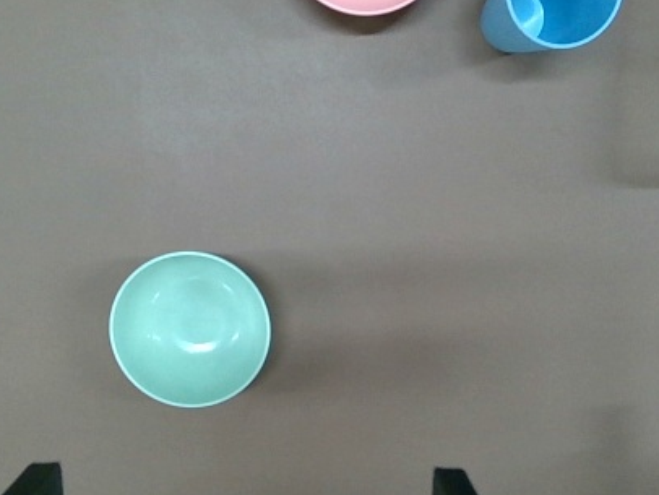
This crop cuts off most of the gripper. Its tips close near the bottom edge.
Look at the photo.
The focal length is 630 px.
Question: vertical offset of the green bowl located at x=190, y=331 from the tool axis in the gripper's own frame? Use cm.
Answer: Down: 6.0 cm

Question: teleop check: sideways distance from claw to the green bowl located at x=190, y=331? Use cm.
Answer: Left: 8.0 cm

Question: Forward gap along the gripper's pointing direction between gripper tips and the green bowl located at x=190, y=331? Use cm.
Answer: 40.6 cm

